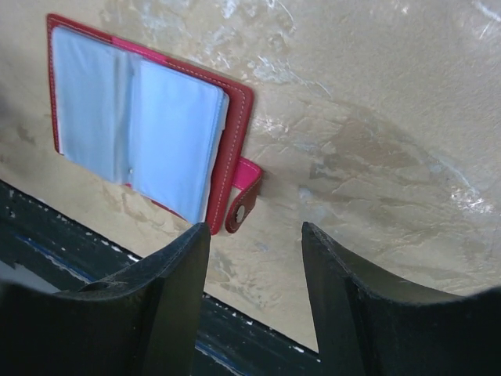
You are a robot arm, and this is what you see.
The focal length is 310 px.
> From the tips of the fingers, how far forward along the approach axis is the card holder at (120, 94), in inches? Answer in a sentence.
Counting only the direction the gripper points, the card holder at (120, 94) is ahead of the jaw tips by 3.6 in.
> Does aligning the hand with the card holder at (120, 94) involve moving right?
no
